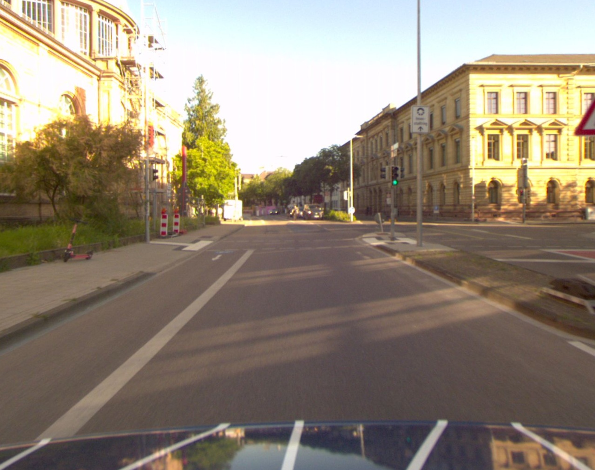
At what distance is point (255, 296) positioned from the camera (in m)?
8.13

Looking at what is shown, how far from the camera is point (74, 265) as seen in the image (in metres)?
12.0

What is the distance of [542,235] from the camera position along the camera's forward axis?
862 inches

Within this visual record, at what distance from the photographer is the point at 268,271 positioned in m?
11.1

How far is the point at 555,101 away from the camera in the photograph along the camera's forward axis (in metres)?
43.7

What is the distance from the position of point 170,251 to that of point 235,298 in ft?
29.5

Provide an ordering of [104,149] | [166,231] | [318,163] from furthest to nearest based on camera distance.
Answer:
[318,163] > [166,231] > [104,149]

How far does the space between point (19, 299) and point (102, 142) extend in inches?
407

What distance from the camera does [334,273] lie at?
33.1 ft

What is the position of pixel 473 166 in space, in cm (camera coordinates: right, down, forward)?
(1837, -724, 4351)

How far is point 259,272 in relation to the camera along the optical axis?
11.0 m

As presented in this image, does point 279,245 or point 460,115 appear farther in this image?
point 460,115

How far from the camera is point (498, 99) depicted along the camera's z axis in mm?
43853

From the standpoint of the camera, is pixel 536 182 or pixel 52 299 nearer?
pixel 52 299

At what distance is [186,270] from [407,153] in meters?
54.2

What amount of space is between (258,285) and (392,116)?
61.1 meters

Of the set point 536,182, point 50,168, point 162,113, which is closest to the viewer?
point 50,168

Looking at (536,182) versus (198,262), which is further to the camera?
(536,182)

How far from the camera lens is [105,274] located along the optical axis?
35.5ft

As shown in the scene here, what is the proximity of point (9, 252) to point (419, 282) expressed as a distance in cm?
1027

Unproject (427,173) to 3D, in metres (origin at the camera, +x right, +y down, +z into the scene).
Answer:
(16.90, -7.97, 54.19)

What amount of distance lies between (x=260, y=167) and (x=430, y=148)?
77.9ft

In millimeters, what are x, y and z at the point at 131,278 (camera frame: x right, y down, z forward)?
(-3871, 995, 9995)
